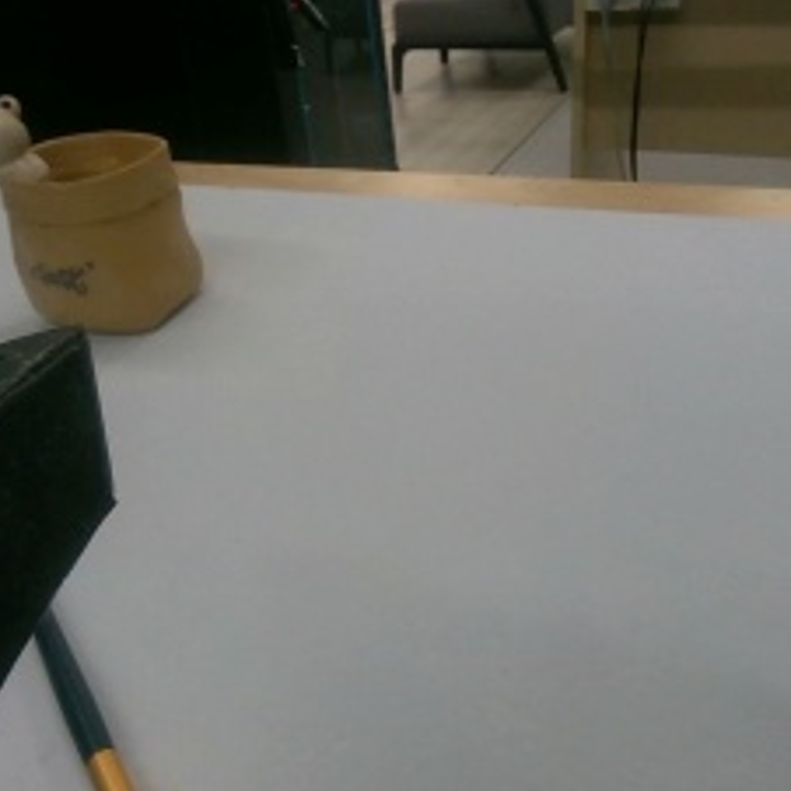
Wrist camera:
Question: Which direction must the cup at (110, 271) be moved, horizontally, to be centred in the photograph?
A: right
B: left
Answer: A

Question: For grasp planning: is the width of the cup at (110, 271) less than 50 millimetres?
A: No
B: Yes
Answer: A

